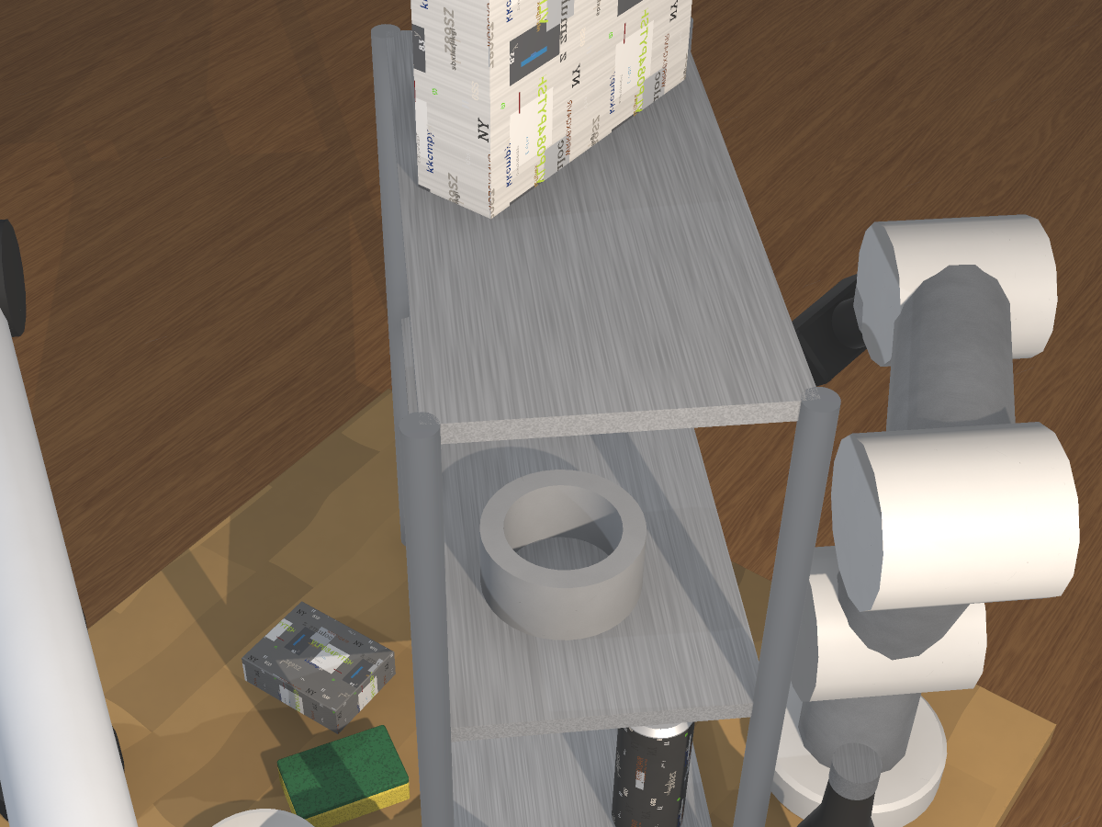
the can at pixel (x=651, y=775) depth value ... 3.7ft
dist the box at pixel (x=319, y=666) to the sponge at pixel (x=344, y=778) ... 0.4ft
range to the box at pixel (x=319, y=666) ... 4.2ft
